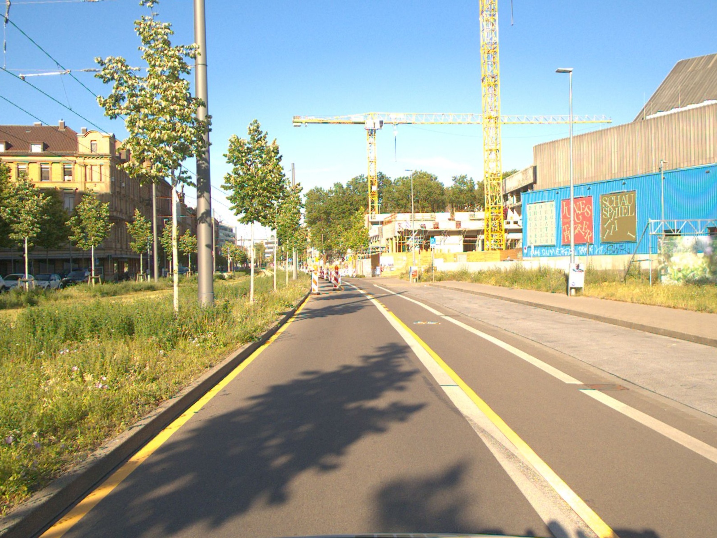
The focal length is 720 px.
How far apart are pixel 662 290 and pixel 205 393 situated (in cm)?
1846

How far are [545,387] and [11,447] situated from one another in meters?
6.47

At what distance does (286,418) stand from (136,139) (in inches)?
288

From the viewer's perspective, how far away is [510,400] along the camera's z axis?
848 centimetres

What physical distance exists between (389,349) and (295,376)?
369 cm

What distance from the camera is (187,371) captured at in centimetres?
974

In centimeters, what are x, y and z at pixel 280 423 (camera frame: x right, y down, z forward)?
(-76, 145, 712)

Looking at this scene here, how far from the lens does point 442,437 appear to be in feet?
21.7

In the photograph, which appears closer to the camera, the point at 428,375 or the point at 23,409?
the point at 23,409

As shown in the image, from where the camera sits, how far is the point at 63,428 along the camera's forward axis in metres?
6.59

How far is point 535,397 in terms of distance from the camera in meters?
8.68

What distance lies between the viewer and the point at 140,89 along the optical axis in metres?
14.1

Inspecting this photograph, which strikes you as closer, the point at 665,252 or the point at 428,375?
the point at 428,375

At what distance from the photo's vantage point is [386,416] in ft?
24.4

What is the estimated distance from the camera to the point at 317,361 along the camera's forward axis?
11963mm

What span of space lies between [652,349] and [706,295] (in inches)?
302

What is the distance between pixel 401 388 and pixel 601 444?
3160 millimetres

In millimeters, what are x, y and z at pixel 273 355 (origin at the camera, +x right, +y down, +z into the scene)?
(-1466, 1427, 12512)

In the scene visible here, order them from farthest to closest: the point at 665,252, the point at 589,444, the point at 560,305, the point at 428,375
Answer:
1. the point at 665,252
2. the point at 560,305
3. the point at 428,375
4. the point at 589,444

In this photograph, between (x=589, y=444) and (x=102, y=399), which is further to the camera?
(x=102, y=399)

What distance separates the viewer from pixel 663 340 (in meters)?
14.2

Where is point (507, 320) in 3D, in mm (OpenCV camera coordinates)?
(4208, 1381, 20406)

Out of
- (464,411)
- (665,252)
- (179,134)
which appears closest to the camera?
(464,411)
